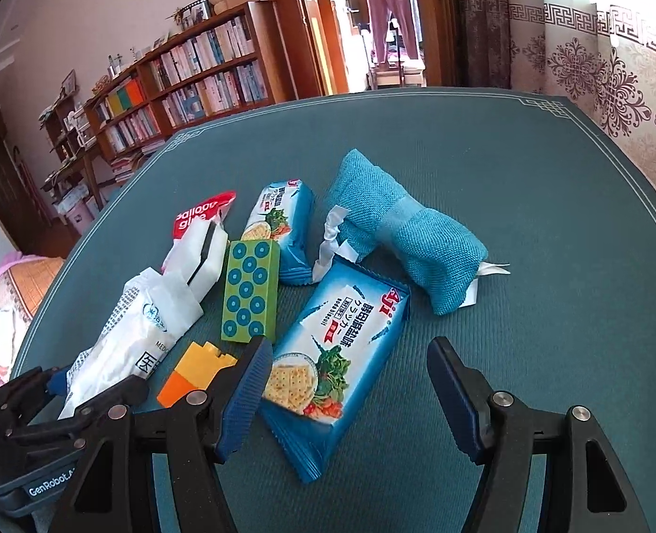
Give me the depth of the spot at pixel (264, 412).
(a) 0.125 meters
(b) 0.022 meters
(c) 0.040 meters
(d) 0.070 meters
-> a
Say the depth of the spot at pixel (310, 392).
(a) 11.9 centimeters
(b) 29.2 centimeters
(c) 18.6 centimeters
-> a
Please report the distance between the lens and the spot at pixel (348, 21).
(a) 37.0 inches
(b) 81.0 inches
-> b
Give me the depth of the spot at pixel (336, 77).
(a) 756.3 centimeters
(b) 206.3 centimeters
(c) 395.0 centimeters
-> b
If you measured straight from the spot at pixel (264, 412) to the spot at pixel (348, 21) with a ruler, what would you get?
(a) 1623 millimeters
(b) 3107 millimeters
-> b
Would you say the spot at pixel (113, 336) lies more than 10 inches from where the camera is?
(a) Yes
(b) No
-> b
